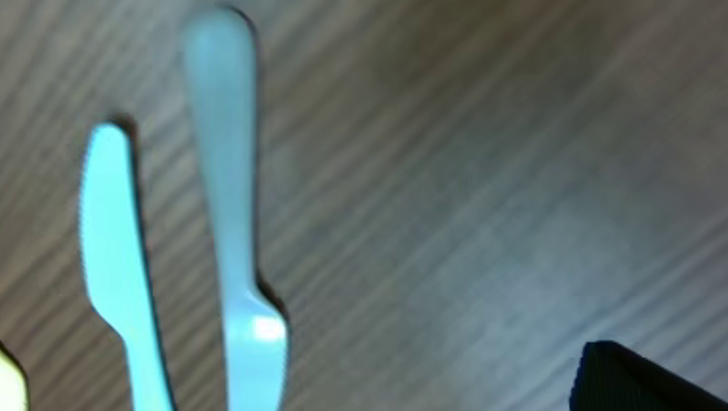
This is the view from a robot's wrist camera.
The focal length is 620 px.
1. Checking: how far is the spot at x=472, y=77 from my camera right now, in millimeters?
198 millimeters.
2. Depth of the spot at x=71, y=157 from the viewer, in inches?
About 7.8 inches.
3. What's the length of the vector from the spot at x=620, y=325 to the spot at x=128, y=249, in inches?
I get 6.8 inches.
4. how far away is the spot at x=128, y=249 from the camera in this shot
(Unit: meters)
Its depth is about 0.211 meters.
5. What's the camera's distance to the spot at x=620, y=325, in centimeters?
The depth is 23.3 centimeters.
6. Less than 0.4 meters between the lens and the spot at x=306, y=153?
Yep.
